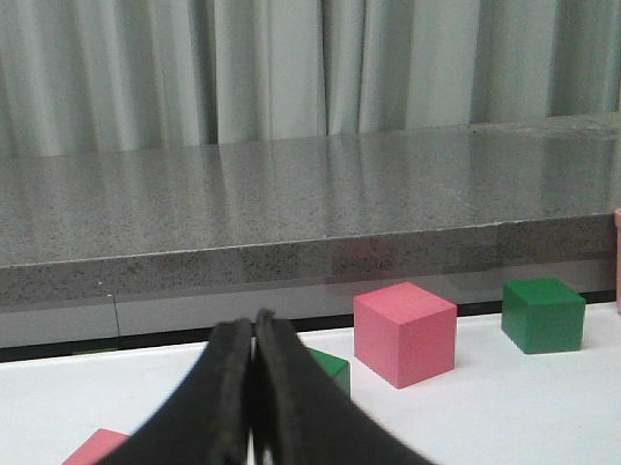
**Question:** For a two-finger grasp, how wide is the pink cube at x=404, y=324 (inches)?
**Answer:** 3

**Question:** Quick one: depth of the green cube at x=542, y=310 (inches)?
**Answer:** 19

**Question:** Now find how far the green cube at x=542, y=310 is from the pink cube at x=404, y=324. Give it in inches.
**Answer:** 5

